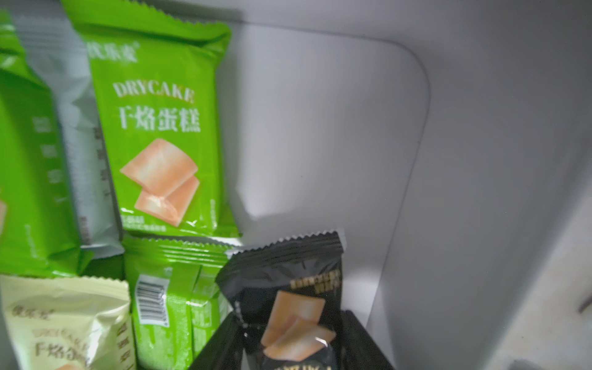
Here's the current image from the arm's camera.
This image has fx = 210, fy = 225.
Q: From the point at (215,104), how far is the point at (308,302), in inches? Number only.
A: 3.0
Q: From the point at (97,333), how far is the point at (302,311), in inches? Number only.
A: 3.4
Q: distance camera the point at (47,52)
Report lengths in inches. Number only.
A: 2.8
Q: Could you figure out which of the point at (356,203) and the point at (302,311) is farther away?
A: point at (356,203)
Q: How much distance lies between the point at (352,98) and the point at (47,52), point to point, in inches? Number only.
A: 4.3
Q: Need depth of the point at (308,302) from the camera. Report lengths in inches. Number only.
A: 3.1
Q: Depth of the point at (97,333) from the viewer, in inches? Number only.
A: 3.3
